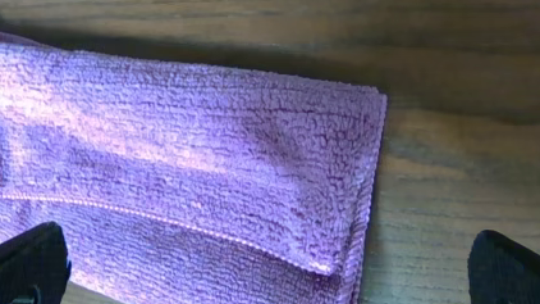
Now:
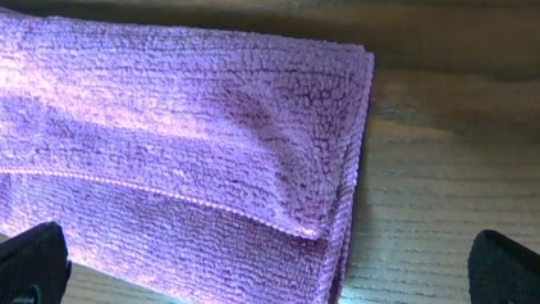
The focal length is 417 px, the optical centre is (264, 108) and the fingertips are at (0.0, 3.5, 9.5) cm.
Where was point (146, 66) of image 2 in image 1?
[168, 102]
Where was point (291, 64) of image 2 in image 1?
[308, 105]
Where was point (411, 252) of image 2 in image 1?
[422, 288]
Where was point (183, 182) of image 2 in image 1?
[200, 215]
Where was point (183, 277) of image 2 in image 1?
out of view
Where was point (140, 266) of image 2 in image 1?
[157, 296]
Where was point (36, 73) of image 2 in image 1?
[61, 105]
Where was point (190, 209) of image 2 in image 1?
[206, 241]
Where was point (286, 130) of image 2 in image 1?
[302, 168]
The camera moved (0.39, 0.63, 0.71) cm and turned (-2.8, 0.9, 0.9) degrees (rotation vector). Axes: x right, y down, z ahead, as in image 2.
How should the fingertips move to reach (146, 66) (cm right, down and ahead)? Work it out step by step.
In image 1: (168, 102)
Lens distortion: small
Corrected for the turn = (168, 102) rotated by (2.8, -0.9, -0.9) degrees = (161, 83)
Shift in y = 83 − 66 = 17 px
Pixels from centre = 83 − 108 = -25 px
Depth = (focal length × move down − pixels from centre × move ahead) / shift = (417 × 0.63 − (-25) × 0.71) / 17 = (262.71 − (-17.75)) / 17 = 280.46 / 17 = 16.5 cm
Right of the camera = (x − centre x) × depth / focal length = (146 − 264) × 16.5 / 417 = -4.7 cm
Down from the camera = (y − centre y) × depth / focal length = (66 − 108) × 16.5 / 417 = -1.7 cm
Offset = (right, down, depth) − fingertips = (-4.7, -1.7, 16.5) − (0.0, 3.5, 9.5) = (-4.7, -5.2, 7.0) cm
Is that point where the fingertips would close? no
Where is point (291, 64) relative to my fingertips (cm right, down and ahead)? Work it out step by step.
In image 1: (308, 105)
Lens distortion: small
Corrected for the turn = (308, 105) rotated by (2.8, -0.9, -0.9) degrees = (301, 84)
Shift in y = 84 − 64 = 20 px
Pixels from centre = 84 − 108 = -24 px
Depth = (focal length × move down − pixels from centre × move ahead) / shift = (417 × 0.63 − (-24) × 0.71) / 20 = (262.71 − (-17.04)) / 20 = 279.75 / 20 = 14.0 cm
Right of the camera = (x − centre x) × depth / focal length = (291 − 264) × 14.0 / 417 = 0.9 cm
Down from the camera = (y − centre y) × depth / focal length = (64 − 108) × 14.0 / 417 = -1.5 cm
Offset = (right, down, depth) − fingertips = (0.9, -1.5, 14.0) − (0.0, 3.5, 9.5) = (0.9, -5.0, 4.5) cm
Is that point where the fingertips would close? no
